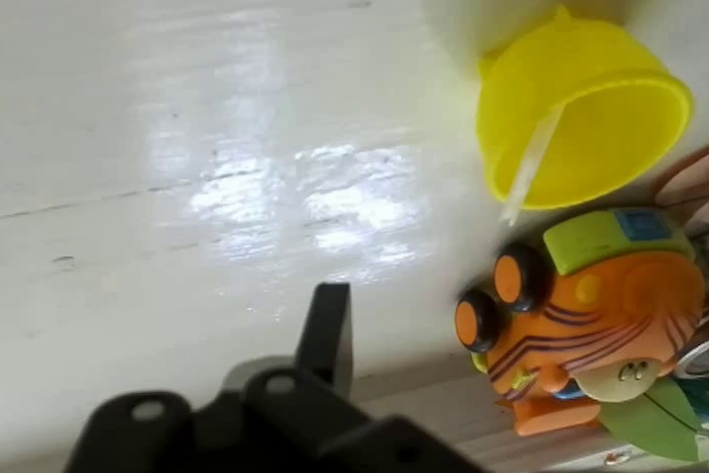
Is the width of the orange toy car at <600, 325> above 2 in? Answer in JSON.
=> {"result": true}
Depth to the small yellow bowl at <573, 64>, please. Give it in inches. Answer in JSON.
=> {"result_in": 7.2}
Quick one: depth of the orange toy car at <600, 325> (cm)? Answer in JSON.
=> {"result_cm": 29.9}
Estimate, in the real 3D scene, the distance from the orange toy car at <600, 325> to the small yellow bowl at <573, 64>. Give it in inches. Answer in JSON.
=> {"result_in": 5.8}
